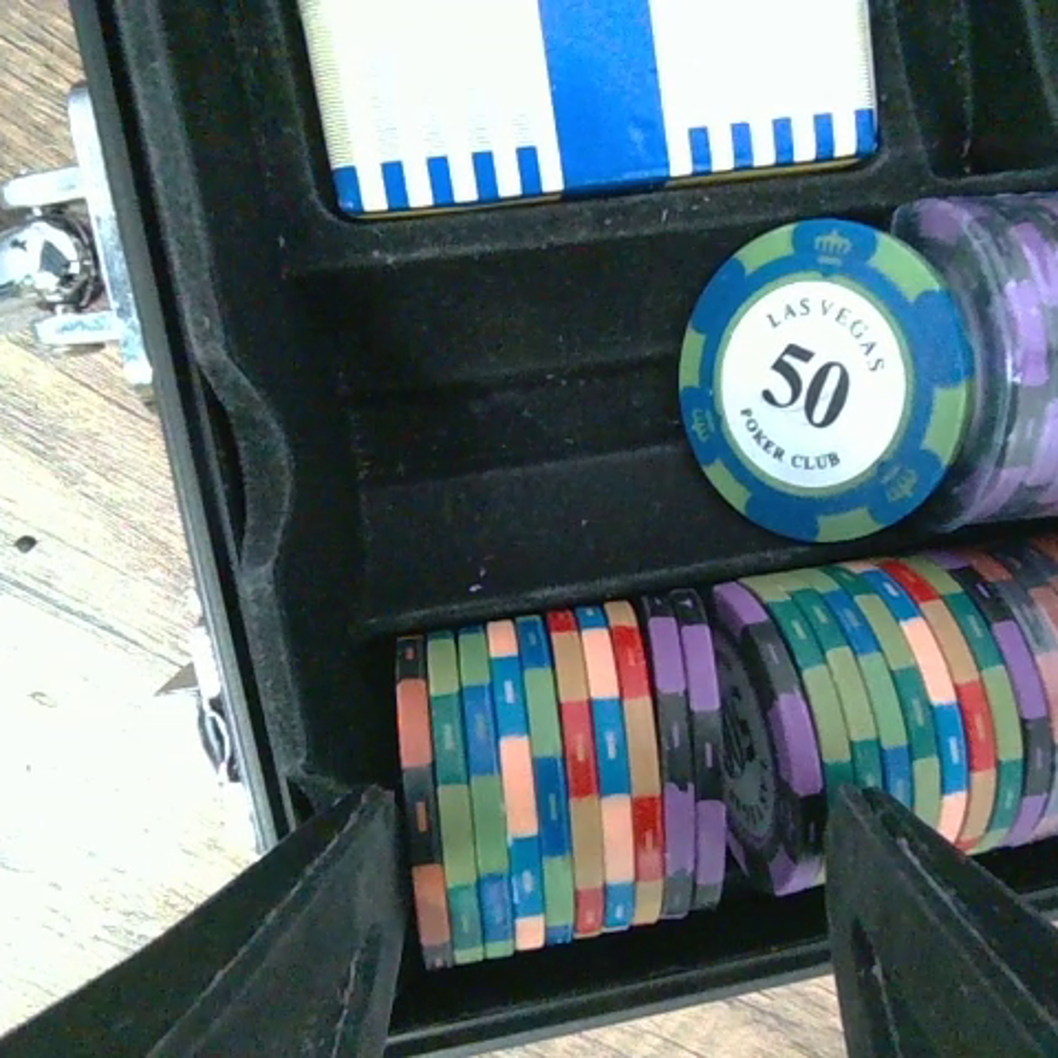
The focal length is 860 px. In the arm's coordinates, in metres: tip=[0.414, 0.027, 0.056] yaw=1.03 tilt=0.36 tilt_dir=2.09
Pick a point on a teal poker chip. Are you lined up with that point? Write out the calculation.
Teal poker chip: pixel (825, 351)
Going straight down, the gripper lands at: (618, 839)
Offset right in the image ≈ 0.027 m
Offset up in the image ≈ 0.054 m
Image right, in the arm's axes = (cos(yaw), sin(yaw)) = (cos(1.03), sin(1.03)) = (0.515, 0.857)
Image up, in the arm's axes = (-sin(yaw), cos(yaw)) = (-0.857, 0.515)
Move = offset right × image right + offset up × image up = 0.027 × (0.515, 0.857) + 0.054 × (-0.857, 0.515) = (-0.032, 0.051) m
Goal = tip + move = (0.414, 0.027) + (-0.032, 0.051) = (0.382, 0.078) m
Distance to move = √((-0.032)² + 0.051²) = 0.060 m
Lined up (within 0.02 m)? 0.060 ≥ 0.02, so no
